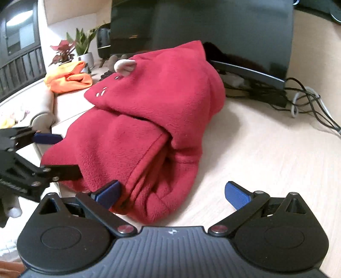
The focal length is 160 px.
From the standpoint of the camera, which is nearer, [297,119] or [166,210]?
[166,210]

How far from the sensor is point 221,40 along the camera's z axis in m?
0.252

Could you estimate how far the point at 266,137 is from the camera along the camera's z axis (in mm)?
271

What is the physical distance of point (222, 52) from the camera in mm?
264

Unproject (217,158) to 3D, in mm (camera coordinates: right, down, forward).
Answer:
(64, 17, 235)

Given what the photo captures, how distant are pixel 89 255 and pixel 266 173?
23.6cm

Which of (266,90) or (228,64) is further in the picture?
(266,90)

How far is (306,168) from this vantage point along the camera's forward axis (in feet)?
0.667

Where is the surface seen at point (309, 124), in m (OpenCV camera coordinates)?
(0.353, -0.058, 0.301)

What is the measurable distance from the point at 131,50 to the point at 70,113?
0.305 metres

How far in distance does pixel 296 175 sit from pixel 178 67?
0.809ft

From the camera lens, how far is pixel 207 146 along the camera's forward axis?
0.256 m

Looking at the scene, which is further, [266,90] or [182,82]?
[266,90]

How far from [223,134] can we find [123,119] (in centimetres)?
17.8

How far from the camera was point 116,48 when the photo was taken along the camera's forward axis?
552 mm

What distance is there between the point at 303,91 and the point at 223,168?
11.56 inches

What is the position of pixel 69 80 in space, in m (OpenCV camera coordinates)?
(-0.417, -0.261, 0.487)

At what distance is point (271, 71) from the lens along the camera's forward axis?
21.1cm

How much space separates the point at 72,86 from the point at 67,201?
1.996 ft

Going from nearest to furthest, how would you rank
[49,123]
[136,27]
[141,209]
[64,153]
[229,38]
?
1. [141,209]
2. [64,153]
3. [229,38]
4. [49,123]
5. [136,27]

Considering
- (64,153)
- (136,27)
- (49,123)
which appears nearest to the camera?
(64,153)

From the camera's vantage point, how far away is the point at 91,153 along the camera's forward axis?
0.160m

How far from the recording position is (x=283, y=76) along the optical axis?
19.8cm
